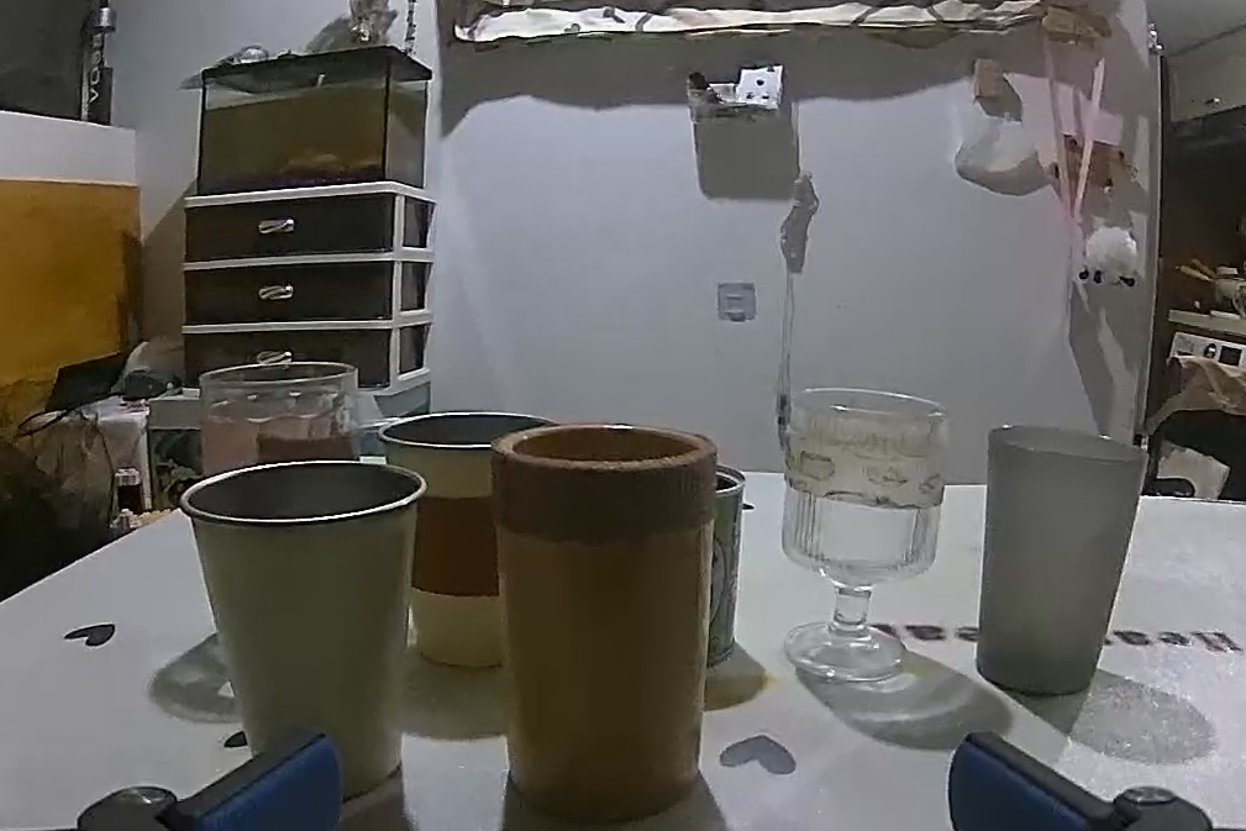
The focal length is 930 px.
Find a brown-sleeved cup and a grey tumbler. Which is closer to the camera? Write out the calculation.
Brown-sleeved cup: at (602, 511), depth ≈ 26.5 cm
Grey tumbler: at (1062, 500), depth ≈ 36.2 cm
Comparison: 26.5 < 36.2
Answer: brown-sleeved cup
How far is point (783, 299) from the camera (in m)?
1.32
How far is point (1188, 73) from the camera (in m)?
2.75
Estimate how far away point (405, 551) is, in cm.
29.1
